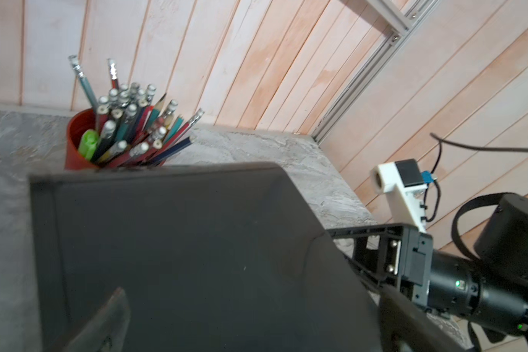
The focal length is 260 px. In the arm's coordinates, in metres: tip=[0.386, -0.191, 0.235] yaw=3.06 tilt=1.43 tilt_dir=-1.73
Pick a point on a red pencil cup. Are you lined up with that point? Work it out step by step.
Red pencil cup: pixel (78, 163)
Spot straight below the gripper: (202, 347)
Error right in the picture: about -0.114 m
Error up in the picture: about 0.133 m
Picture right, in the arm's axes = (cos(yaw), sin(yaw)) = (cos(3.06), sin(3.06)) = (-0.997, 0.082)
Picture up, in the arm's axes = (-sin(yaw), cos(yaw)) = (-0.082, -0.997)
Move = error right * picture right + error up * picture up = -0.114 * (-0.997, 0.082) + 0.133 * (-0.082, -0.997) = (0.103, -0.142) m
New position = tip + move = (0.386, -0.191) + (0.103, -0.142) = (0.489, -0.333) m
Length of the move = sqrt(0.103^2 + (-0.142)^2) = 0.175 m
Lined up (within 0.02 m)? 0.175 >= 0.02, so no
